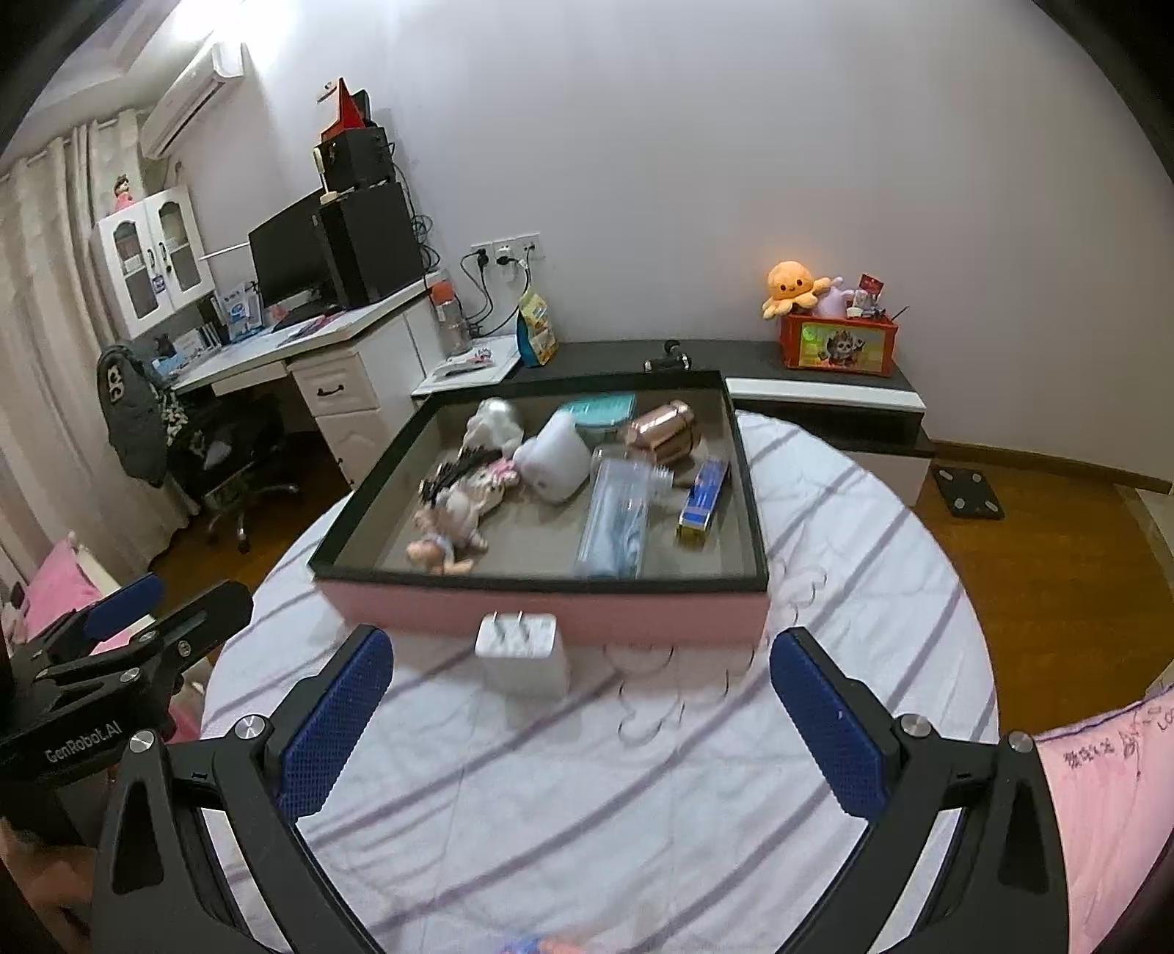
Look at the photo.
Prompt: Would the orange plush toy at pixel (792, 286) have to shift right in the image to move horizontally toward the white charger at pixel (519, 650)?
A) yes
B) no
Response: B) no

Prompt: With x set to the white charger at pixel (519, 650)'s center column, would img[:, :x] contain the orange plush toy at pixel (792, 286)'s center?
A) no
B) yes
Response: A) no

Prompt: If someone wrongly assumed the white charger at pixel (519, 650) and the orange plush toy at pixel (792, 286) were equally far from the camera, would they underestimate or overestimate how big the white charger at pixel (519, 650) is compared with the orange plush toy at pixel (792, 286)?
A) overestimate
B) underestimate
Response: A) overestimate

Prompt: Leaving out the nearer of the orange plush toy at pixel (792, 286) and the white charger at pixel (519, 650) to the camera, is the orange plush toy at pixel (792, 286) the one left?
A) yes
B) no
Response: A) yes

